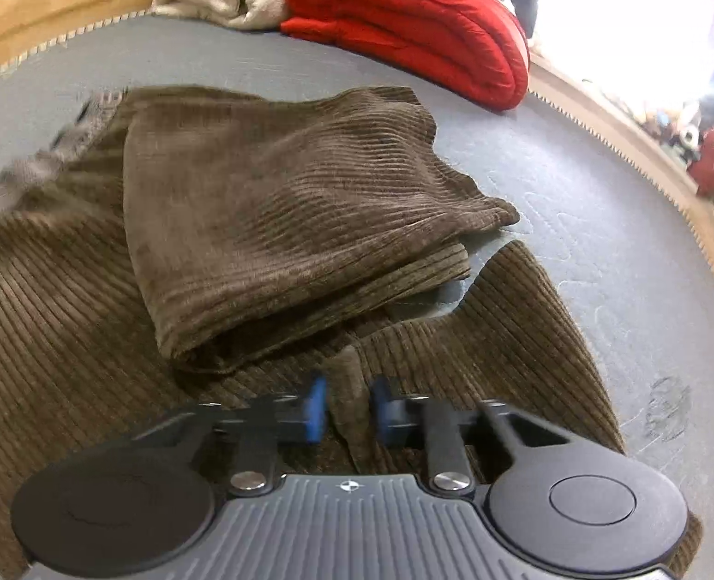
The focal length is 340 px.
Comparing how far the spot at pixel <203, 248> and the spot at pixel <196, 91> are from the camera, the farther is the spot at pixel <196, 91>.
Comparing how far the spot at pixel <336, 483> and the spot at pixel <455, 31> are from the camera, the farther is the spot at pixel <455, 31>.
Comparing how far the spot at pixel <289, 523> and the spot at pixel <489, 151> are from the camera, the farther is the spot at pixel <489, 151>.
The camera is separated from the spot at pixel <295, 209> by 188mm.
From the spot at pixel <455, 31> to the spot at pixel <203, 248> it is 691mm.
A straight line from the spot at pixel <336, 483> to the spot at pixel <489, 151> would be 611mm long.
